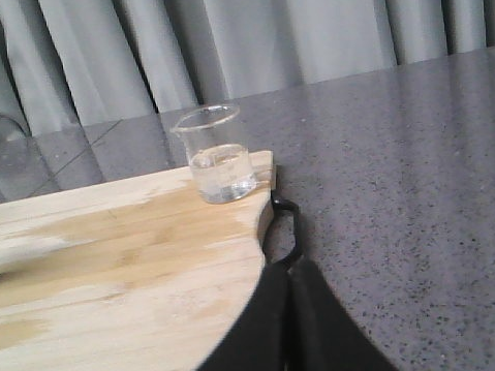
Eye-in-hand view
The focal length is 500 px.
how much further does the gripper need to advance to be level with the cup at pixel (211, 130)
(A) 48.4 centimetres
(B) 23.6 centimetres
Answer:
(B) 23.6 centimetres
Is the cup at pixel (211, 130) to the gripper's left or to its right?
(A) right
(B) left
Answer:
(B) left
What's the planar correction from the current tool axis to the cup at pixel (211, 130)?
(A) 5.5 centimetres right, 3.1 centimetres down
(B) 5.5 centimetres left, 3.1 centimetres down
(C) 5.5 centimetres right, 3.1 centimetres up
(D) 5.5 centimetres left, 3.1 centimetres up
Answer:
(B) 5.5 centimetres left, 3.1 centimetres down
